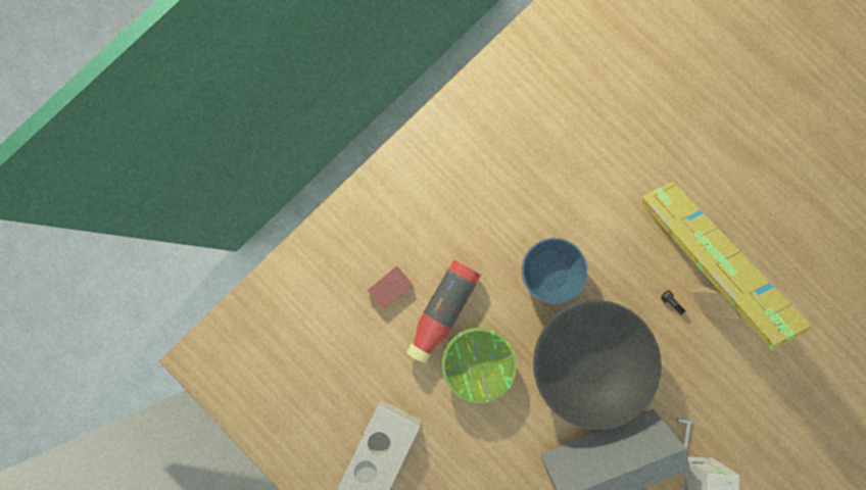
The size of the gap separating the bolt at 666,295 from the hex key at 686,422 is 14 centimeters.
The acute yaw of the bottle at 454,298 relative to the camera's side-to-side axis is 60 deg.
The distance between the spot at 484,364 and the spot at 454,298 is 11 centimeters.
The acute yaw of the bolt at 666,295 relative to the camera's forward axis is 43 deg.
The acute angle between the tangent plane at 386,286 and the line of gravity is 90 deg.
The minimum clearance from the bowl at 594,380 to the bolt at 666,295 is 6 centimeters.
